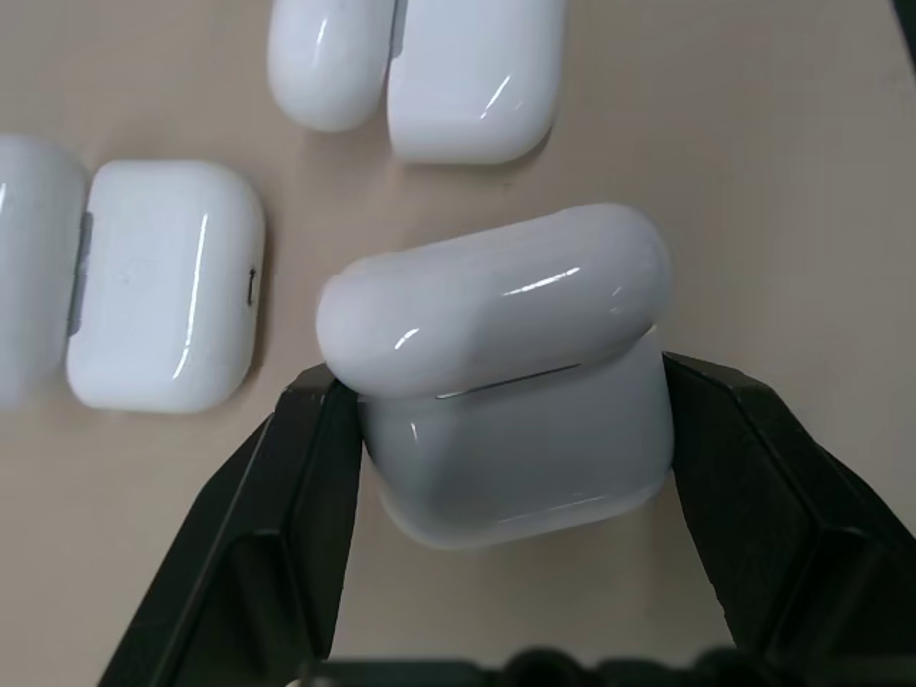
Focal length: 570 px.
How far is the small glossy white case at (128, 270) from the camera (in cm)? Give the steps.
Actual size ≈ 4.5 cm
Endpoints: (122, 409), (133, 161)
Apparent size = √((133 - 122)² + (409 - 161)²) = 248 px
Depth = focal length × actual size / apparent size = 570 × 4.5 / 248 = 10.3 cm
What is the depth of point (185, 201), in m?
0.100
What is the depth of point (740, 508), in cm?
7.1
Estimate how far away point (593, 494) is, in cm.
8.3
